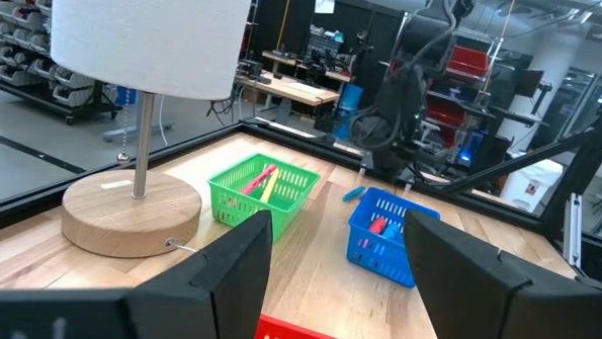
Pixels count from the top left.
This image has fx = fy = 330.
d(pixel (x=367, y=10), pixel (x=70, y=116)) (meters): 4.2
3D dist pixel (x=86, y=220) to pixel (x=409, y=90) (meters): 0.4
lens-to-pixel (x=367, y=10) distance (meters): 4.9
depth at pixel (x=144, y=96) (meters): 0.3
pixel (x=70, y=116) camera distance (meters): 2.8
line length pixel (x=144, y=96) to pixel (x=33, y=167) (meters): 2.4
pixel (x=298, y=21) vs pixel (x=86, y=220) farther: pixel (x=298, y=21)
